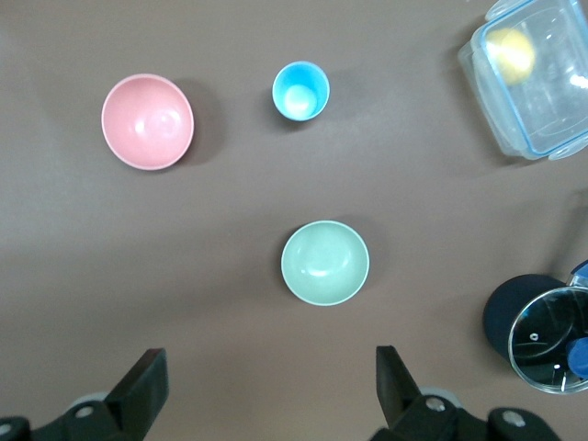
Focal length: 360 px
The distance from the camera to point [190, 32] comes out to 54.3cm.
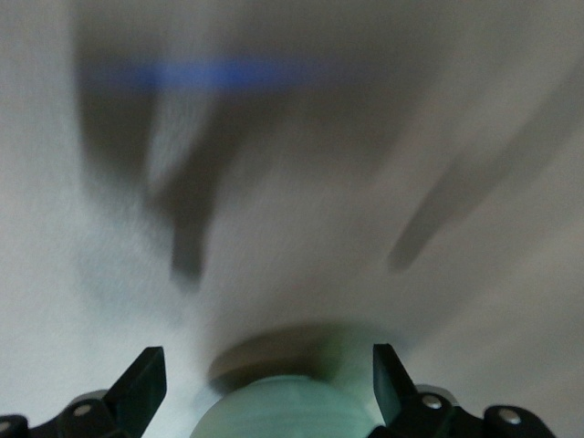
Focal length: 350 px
The distance from the camera to point [238, 405] comes out to 20.1cm.
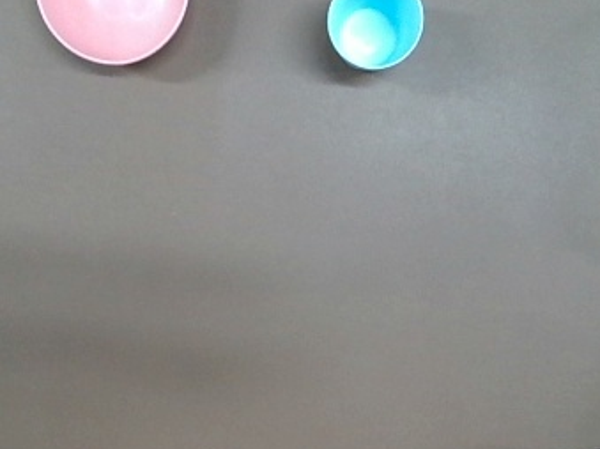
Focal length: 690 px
The distance from the camera to point [13, 372] comes out to 67.9cm.
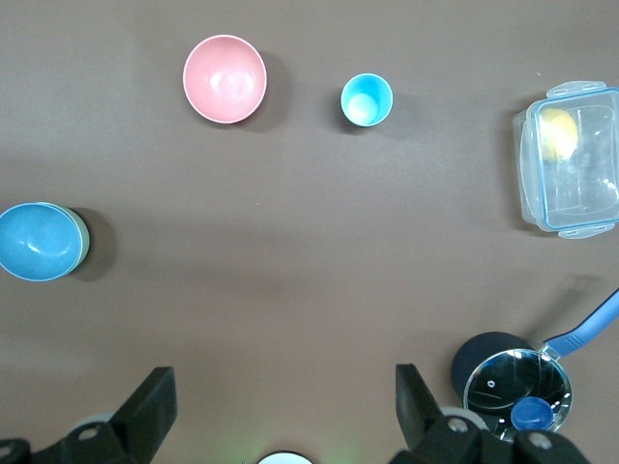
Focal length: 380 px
The distance from the camera to point [325, 203] comes out to 66.4cm.
